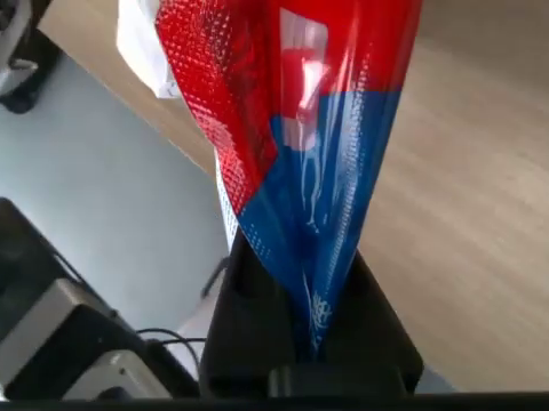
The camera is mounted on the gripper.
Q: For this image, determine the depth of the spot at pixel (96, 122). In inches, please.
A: 63.9 inches
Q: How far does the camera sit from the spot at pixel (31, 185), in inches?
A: 67.2 inches
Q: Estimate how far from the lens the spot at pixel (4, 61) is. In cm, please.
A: 154.1 centimetres
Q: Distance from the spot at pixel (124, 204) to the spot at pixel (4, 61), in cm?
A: 84.0 centimetres
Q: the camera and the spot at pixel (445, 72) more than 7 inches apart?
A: yes
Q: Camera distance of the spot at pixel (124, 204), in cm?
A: 149.9 centimetres
